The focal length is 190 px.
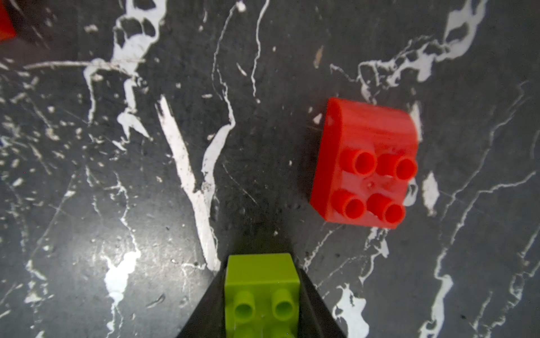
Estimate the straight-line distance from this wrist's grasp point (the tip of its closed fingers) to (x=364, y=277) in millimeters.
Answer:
57

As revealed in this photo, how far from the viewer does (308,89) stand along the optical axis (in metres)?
0.085

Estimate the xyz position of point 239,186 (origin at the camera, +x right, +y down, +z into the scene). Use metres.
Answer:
(-0.011, 0.007, 0.091)

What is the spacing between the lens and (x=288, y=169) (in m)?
0.091

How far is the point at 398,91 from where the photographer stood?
89mm

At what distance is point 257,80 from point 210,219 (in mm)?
64

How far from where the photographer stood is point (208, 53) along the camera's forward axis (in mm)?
79

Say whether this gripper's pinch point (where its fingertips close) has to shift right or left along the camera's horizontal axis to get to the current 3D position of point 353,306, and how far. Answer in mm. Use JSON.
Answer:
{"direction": "right", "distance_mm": 51}

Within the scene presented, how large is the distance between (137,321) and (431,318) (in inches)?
6.64

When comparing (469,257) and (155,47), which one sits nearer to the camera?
(155,47)

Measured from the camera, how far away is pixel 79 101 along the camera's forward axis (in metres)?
0.079

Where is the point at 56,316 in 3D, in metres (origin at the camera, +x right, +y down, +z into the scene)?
(-0.103, 0.068, 0.095)

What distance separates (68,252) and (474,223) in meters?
0.210

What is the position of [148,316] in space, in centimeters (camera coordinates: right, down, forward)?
(-6.0, 7.1, 9.9)

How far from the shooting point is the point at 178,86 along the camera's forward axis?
3.18 inches

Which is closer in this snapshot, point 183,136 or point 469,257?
point 183,136

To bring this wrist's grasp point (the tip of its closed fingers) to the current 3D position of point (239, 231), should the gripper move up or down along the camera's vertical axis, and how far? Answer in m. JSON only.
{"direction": "up", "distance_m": 0.023}

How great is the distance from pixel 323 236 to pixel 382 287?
48 mm

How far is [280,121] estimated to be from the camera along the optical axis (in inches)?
3.41

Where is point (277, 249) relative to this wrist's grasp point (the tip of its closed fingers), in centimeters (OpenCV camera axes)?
(0.7, -1.3, 0.3)

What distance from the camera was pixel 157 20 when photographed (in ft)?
0.249

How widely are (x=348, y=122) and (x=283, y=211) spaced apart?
4.8 centimetres

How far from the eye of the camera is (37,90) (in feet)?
0.252

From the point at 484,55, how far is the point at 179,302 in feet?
0.614
